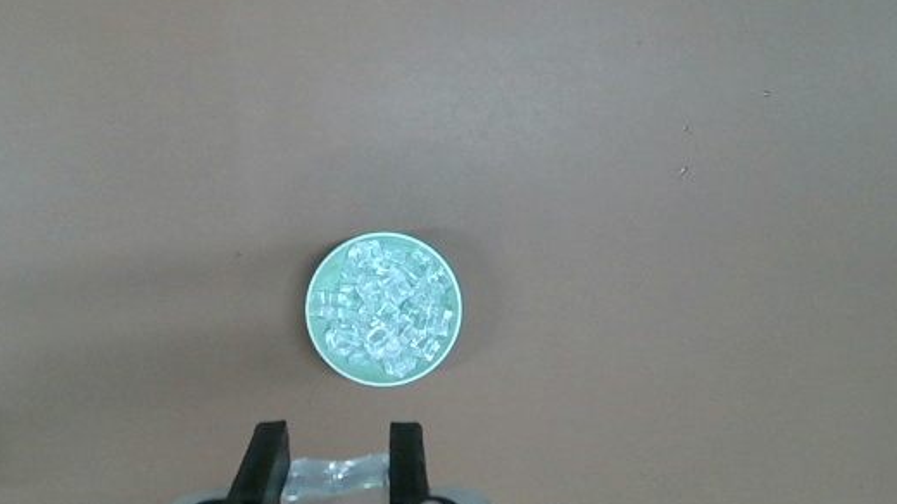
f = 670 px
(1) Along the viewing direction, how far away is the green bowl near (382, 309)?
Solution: 23.0 inches
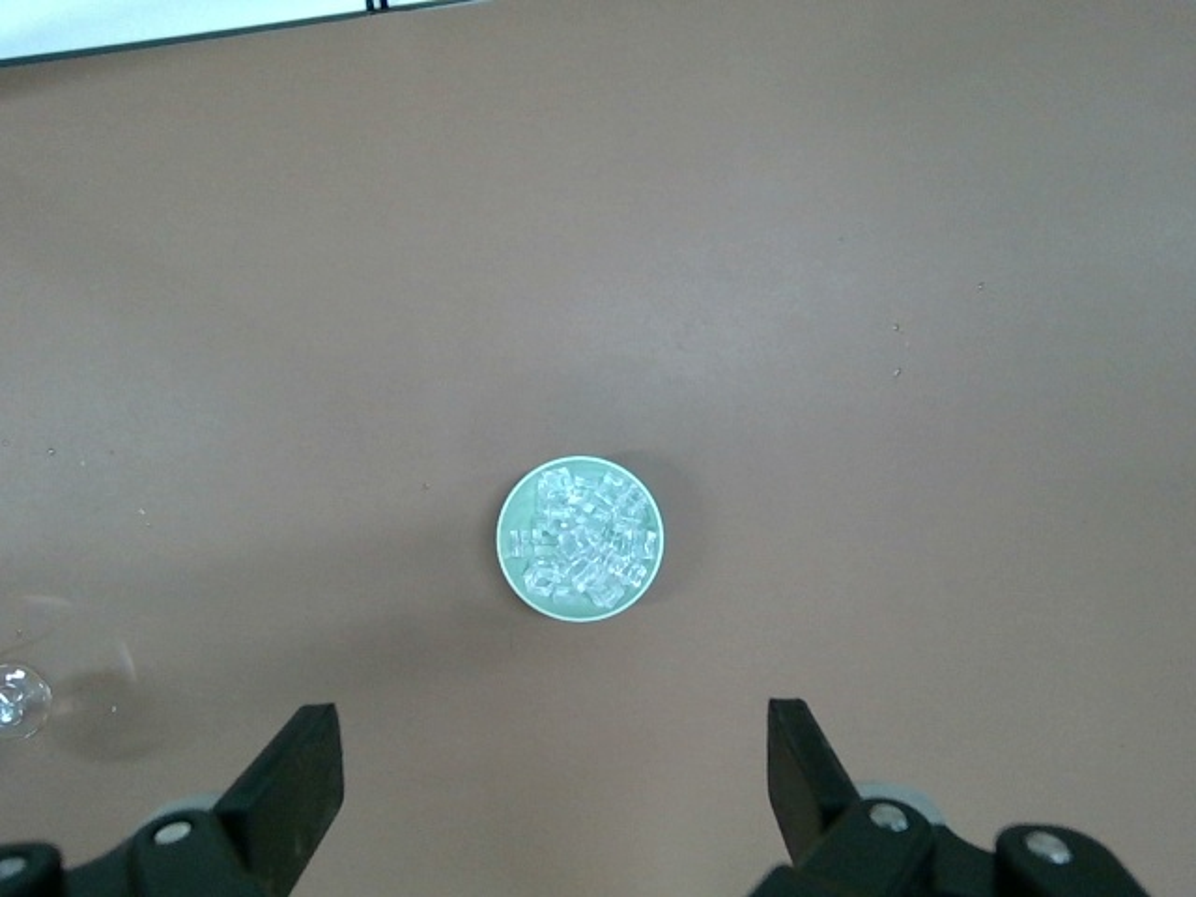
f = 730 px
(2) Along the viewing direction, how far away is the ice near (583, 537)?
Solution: 23.2 inches
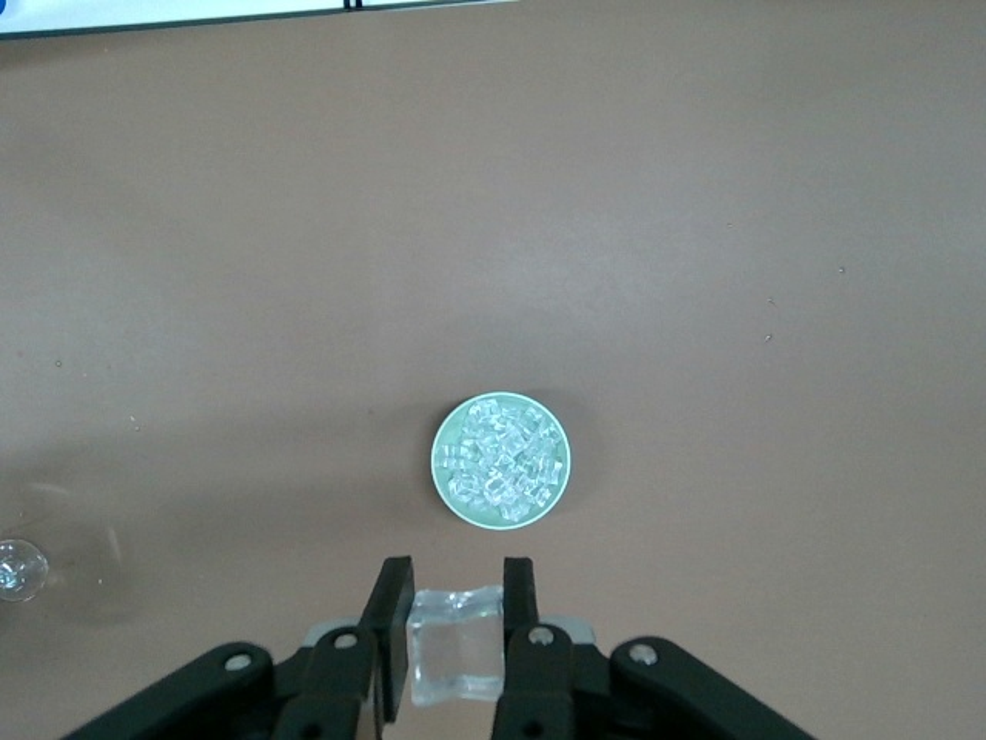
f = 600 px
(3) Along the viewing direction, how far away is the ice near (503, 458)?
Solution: 23.0 inches
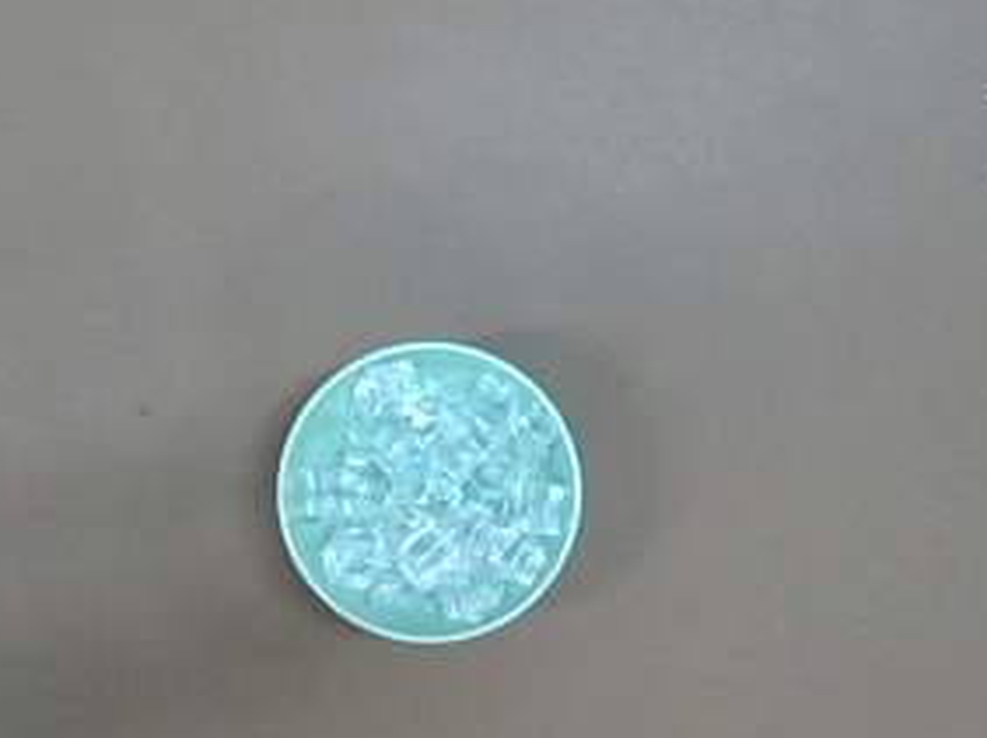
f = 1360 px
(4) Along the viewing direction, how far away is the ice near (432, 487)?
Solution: 23.9 inches
